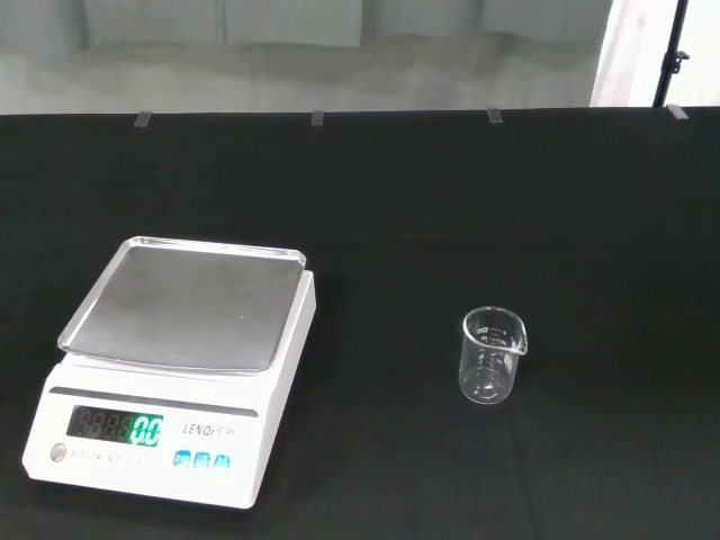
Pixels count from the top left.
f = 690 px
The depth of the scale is 0.571 meters.
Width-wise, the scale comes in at 0.198 meters.
